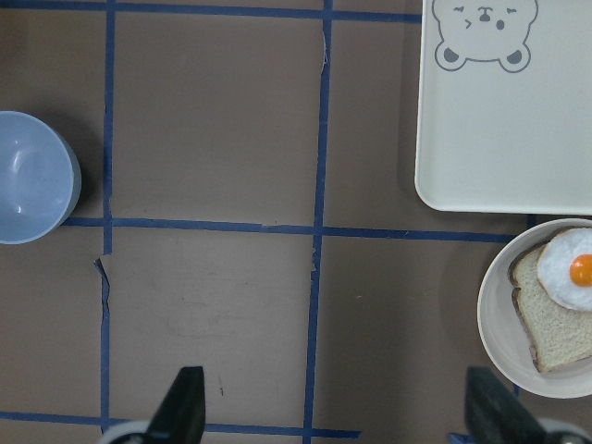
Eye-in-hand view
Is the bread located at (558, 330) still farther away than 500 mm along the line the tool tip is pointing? No
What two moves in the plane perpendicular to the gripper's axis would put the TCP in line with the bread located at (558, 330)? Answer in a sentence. Move the gripper 273 mm right and 96 mm down.
